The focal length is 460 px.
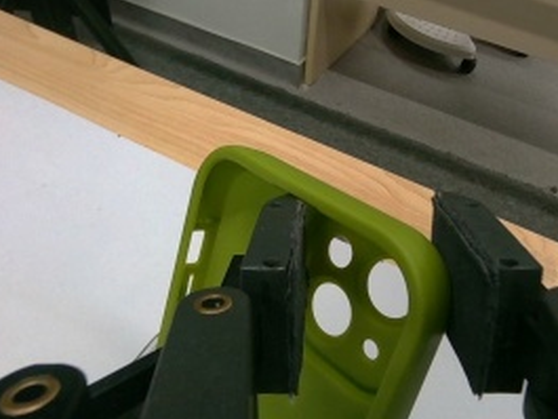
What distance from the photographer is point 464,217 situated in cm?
8.7

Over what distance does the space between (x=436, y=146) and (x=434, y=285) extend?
1361 mm

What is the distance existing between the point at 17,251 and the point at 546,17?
117.2 centimetres

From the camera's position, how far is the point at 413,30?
1575mm

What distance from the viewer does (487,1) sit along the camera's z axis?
1.06 metres

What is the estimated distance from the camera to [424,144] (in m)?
1.35

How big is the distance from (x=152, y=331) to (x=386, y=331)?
15.7cm

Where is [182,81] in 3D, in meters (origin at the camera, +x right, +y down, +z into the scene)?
(-0.308, -0.416, 1.511)

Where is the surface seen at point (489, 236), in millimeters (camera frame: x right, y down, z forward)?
(38, 5, 79)

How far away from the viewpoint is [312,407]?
12.0 centimetres

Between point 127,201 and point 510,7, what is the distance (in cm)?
110.2

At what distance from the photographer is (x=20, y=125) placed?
33.3cm

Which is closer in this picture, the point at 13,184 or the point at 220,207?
the point at 220,207

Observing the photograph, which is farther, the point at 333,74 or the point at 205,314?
the point at 333,74

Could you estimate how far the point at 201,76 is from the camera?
153.7 cm

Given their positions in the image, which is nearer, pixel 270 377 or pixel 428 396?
pixel 270 377

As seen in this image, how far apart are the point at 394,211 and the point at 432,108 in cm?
128.2

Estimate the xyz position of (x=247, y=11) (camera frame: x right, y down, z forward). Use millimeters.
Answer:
(-96, -622, 1439)

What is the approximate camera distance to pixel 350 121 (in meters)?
1.41

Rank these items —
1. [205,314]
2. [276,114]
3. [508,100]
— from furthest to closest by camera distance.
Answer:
1. [508,100]
2. [276,114]
3. [205,314]

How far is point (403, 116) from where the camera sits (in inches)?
56.71

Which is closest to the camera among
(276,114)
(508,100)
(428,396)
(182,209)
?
(428,396)

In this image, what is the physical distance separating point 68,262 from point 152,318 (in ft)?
0.20
